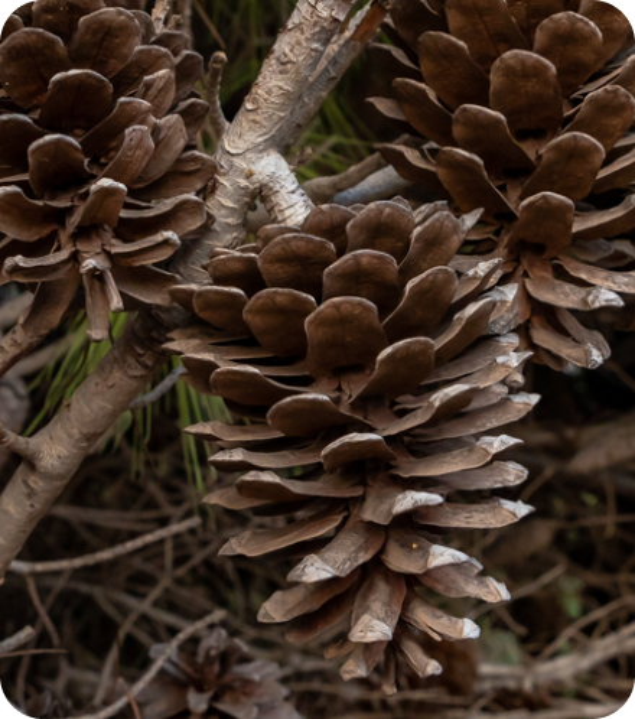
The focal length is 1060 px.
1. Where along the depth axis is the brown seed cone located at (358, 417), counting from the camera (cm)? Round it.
around 27 centimetres
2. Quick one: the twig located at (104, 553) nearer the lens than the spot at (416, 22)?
no
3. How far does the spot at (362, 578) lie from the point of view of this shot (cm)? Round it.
around 27 centimetres
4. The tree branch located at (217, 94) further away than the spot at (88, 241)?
yes
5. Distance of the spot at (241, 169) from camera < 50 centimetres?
yes
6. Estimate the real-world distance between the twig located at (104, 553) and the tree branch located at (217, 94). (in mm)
around 171 millimetres
